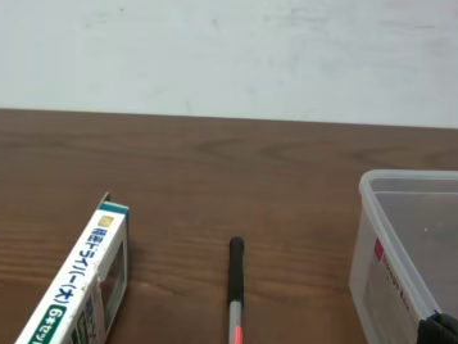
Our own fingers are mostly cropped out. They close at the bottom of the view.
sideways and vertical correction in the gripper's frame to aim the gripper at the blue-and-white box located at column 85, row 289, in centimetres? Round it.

left 7 centimetres / down 8 centimetres

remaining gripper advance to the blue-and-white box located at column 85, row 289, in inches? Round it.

4 inches

